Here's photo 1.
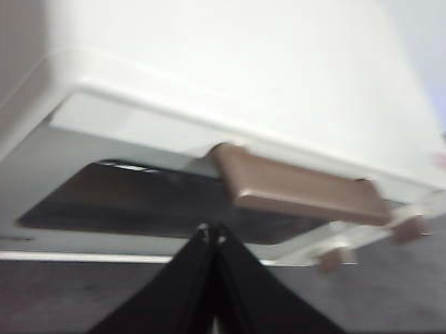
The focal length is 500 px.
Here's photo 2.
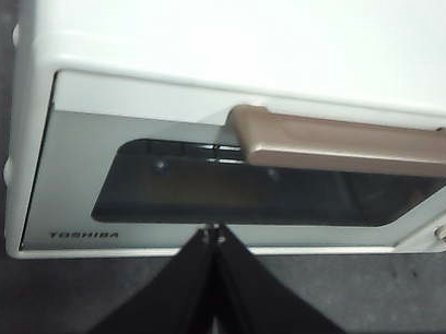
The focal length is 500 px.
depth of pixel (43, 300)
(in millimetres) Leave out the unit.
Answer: 326
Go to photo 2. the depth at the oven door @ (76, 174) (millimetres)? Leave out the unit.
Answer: 237
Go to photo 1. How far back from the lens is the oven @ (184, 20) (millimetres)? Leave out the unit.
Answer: 209
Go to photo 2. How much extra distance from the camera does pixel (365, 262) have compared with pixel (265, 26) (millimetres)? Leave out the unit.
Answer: 219
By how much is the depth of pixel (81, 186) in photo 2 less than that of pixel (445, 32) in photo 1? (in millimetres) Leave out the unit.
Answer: 853
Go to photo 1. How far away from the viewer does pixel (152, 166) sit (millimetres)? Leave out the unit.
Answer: 221
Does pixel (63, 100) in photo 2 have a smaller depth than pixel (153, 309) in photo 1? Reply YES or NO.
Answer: NO
